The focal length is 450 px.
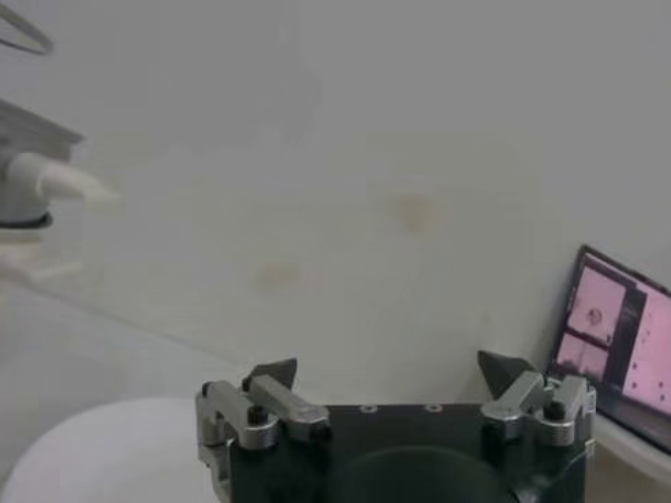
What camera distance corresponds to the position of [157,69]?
65.5 centimetres

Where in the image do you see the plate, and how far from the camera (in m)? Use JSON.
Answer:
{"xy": [93, 458], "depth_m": 0.330}

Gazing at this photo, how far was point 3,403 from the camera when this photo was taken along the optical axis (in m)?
0.38

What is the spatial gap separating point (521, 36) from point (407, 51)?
0.670 feet

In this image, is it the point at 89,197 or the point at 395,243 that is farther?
the point at 395,243

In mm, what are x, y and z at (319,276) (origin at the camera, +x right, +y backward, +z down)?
(-24, -702, 39)

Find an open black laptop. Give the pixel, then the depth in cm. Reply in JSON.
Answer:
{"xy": [634, 349], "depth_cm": 79.7}

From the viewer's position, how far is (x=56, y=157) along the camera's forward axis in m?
0.33

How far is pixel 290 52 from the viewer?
66.6 centimetres

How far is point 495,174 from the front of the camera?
74.3 centimetres

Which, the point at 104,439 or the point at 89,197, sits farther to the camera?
the point at 104,439

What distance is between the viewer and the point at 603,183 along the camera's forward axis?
0.79 meters

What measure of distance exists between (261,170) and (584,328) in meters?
0.62

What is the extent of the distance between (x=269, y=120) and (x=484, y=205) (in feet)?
1.22

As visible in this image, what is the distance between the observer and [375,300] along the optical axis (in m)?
0.72

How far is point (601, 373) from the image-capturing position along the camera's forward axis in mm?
771

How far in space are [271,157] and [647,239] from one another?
2.350ft

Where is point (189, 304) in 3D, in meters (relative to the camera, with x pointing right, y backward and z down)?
(-0.211, -0.669, 0.077)

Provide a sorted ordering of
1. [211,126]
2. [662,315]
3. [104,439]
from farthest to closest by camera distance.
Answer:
[662,315], [211,126], [104,439]
